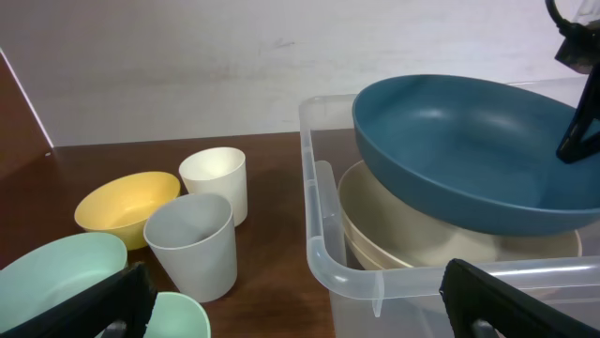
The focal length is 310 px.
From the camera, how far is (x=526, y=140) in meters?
0.296

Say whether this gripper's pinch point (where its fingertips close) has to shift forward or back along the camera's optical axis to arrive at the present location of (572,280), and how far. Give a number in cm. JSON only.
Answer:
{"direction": "forward", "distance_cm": 5.4}

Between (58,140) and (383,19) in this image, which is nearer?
(383,19)

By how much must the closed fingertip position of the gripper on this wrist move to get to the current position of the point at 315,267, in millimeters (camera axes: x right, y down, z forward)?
(8, 18, 66)

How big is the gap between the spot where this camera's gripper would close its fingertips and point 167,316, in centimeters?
16.1

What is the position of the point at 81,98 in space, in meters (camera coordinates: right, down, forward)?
(-0.455, -0.148, 0.622)

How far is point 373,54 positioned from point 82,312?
57.7cm

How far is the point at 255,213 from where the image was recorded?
40.3 centimetres

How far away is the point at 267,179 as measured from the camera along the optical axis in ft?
1.558

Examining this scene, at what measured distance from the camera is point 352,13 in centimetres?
52.3

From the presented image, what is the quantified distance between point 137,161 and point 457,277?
1.981 ft

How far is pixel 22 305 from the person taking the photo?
28.6 cm

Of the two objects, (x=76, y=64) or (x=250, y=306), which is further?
(x=76, y=64)

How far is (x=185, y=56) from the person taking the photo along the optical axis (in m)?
0.568

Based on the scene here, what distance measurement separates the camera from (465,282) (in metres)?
0.083

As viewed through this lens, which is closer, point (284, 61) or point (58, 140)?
point (284, 61)

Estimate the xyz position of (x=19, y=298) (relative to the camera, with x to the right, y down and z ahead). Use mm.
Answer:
(-265, 120, 283)

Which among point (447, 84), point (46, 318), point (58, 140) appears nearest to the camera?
point (46, 318)

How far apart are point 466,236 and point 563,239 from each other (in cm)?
7.5

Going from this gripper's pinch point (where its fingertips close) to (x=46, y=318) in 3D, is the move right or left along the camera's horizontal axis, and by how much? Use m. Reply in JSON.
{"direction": "left", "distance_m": 0.051}

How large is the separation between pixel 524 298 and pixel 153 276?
341 mm

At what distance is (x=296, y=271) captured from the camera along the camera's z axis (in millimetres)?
314

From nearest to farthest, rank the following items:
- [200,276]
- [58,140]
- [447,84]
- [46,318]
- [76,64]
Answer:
1. [46,318]
2. [200,276]
3. [447,84]
4. [76,64]
5. [58,140]

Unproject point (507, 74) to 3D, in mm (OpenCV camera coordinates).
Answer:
(390, -180, 571)

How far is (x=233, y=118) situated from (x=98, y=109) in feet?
0.937

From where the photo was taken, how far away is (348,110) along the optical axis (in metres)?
0.365

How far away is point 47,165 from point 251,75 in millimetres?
439
